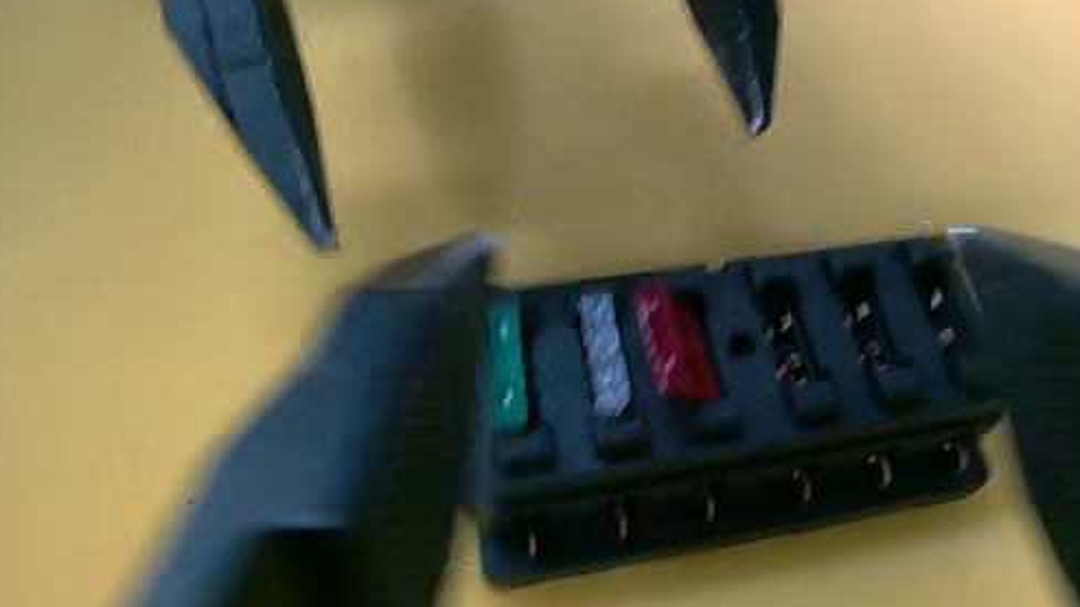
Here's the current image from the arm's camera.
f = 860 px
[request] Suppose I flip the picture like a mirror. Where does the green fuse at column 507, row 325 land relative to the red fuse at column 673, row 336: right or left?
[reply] right
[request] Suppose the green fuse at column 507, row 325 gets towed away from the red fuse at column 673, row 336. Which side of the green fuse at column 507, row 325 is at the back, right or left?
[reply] right
